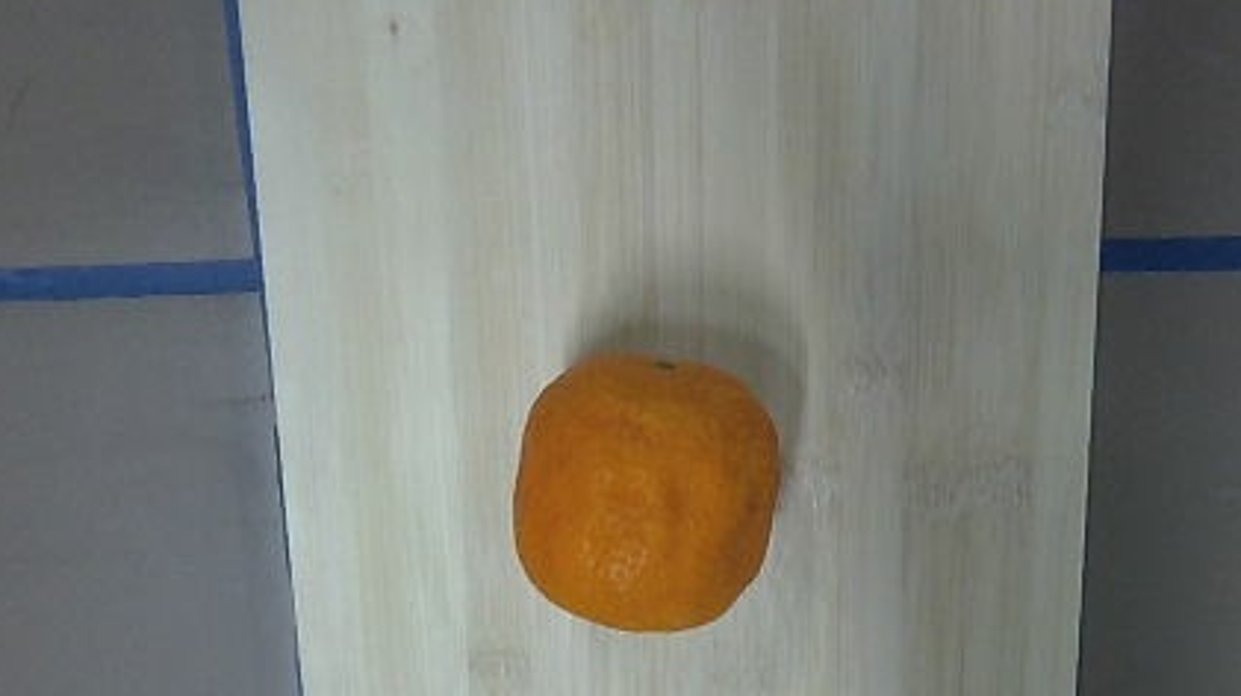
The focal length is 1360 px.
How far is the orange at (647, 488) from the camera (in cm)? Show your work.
Actual size ≈ 7.2 cm
Endpoints: (624, 629), (669, 361)
Apparent size = √((669 - 624)² + (629 - 361)²) = 272 px
Depth = focal length × actual size / apparent size = 1360 × 7.2 / 272 = 36.0 cm
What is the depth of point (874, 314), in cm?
39.6
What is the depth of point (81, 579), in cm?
42.9
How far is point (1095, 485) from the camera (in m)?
0.415
